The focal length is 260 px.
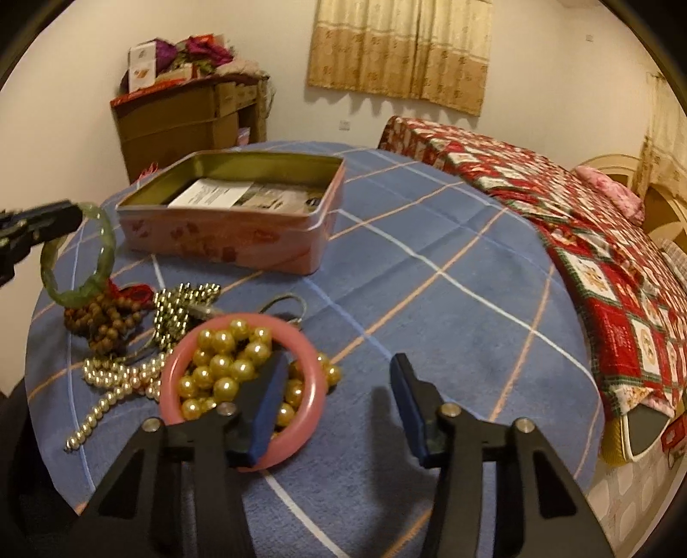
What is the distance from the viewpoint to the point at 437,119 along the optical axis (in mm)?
1850

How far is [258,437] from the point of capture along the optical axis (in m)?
0.07

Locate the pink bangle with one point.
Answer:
[309, 408]

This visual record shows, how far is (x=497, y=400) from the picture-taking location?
0.390ft

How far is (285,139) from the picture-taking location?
6.628 feet

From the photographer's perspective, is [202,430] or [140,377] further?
[140,377]

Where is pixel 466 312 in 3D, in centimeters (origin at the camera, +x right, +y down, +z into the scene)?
(9.4, 1.4, 17.1)

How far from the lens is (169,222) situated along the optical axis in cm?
17.2

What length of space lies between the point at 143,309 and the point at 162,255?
0.237 ft

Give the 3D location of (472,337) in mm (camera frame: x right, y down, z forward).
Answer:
(90, 30, 155)

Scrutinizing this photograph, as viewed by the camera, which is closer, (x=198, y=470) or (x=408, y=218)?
(x=198, y=470)

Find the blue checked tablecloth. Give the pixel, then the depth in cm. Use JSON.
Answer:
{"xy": [451, 322], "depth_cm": 16.5}

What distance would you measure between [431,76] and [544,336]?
2285mm

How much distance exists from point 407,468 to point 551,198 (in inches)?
24.17

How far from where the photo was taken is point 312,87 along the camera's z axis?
167.6cm

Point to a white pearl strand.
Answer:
(116, 374)

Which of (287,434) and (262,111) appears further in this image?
(262,111)

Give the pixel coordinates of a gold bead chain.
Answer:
(180, 309)

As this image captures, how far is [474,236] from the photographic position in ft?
0.80

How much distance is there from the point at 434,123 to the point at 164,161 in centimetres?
137.1

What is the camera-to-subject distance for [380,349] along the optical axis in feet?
0.49
